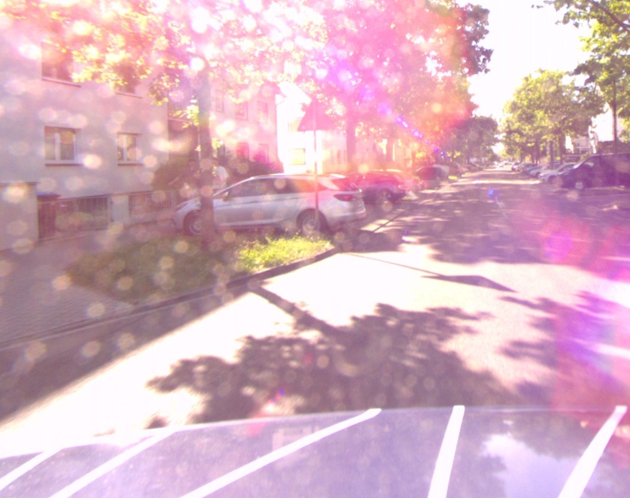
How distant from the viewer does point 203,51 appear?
8.97 metres

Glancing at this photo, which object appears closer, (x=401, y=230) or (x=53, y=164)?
(x=401, y=230)

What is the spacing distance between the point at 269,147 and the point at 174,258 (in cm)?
2506

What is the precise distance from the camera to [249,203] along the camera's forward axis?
12.1 meters

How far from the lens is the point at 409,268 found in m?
8.00

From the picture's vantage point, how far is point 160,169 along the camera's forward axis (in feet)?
68.5

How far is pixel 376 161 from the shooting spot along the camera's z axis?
49112mm

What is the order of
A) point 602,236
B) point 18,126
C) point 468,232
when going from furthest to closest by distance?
1. point 18,126
2. point 468,232
3. point 602,236

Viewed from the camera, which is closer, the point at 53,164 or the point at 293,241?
the point at 293,241

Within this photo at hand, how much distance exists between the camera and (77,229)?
15.9m

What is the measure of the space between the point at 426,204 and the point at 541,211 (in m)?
6.37

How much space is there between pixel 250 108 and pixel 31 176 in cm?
1529

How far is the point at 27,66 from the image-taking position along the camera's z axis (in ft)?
58.3

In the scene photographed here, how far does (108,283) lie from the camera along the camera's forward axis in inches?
335

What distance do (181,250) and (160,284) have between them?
253cm

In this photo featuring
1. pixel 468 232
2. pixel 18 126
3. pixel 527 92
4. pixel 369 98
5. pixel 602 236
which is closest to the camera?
pixel 602 236

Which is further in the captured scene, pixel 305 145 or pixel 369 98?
pixel 305 145

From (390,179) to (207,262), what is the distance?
40.8ft

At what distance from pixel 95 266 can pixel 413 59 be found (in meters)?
18.1

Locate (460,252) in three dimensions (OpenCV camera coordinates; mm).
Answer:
(2771, 124, 8910)

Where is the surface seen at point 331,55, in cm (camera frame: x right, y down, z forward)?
(62, -708, 1748)

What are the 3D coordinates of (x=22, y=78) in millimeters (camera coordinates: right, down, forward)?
(-8651, -5483, 17671)

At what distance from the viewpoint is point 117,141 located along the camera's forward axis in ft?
70.8
